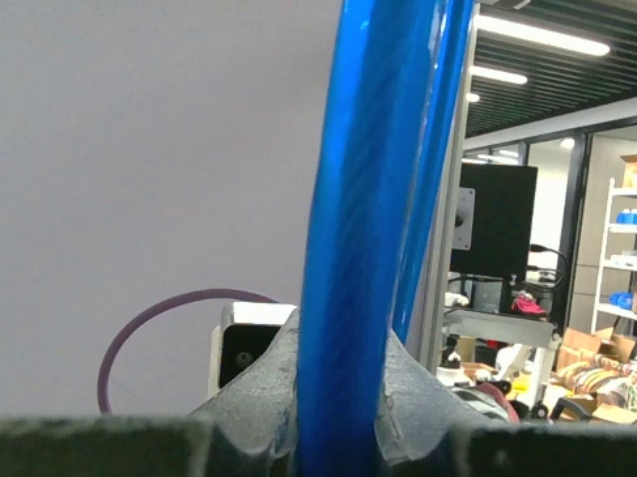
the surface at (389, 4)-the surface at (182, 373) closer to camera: surface at (389, 4)
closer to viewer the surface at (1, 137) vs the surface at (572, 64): surface at (1, 137)
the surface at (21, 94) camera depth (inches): 29.0
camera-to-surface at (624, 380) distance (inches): 141.7
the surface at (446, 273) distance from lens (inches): 33.2
